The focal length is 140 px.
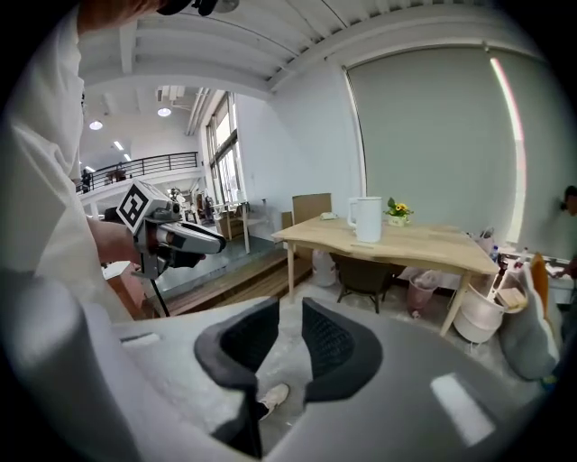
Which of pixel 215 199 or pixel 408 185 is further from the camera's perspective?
pixel 215 199

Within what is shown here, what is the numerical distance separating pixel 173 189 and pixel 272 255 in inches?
167.81

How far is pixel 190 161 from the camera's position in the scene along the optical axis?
549.7cm

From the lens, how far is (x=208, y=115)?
4.31 metres

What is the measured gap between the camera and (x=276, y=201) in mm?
2271

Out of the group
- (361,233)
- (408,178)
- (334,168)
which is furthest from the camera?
(334,168)

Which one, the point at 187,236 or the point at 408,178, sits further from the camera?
the point at 408,178

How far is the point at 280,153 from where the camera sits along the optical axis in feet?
6.33

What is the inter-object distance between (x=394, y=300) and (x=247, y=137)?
3465 mm

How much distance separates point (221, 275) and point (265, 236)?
108.7 cm

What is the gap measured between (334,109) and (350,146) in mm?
495

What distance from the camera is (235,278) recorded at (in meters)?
1.49

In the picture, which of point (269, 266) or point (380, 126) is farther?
point (269, 266)

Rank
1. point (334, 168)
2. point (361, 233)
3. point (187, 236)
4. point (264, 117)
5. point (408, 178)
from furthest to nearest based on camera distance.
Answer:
point (264, 117), point (334, 168), point (408, 178), point (361, 233), point (187, 236)

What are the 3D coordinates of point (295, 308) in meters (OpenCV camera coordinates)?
(0.057, 0.768, 1.210)

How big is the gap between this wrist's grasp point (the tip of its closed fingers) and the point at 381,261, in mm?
665

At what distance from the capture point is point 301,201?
186.7 cm

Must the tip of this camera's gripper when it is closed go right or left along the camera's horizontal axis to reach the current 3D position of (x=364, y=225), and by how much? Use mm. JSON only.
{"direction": "right", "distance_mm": 421}

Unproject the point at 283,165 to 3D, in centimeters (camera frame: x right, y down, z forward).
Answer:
(-8.8, -96.2, 195.7)

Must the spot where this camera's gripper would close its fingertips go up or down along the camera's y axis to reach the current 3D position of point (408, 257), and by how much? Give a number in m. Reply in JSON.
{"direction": "down", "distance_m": 0.077}

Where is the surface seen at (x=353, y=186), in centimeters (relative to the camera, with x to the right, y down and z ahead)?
(67.6, -44.7, 131.7)

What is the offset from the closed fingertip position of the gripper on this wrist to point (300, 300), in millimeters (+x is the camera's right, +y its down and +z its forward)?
(123, 684, 1188)

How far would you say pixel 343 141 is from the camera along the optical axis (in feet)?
4.08

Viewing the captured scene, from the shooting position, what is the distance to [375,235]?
68.0cm

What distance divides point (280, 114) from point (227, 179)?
3196mm

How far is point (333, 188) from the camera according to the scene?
4.931 feet

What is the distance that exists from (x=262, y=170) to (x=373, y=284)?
235.6 cm
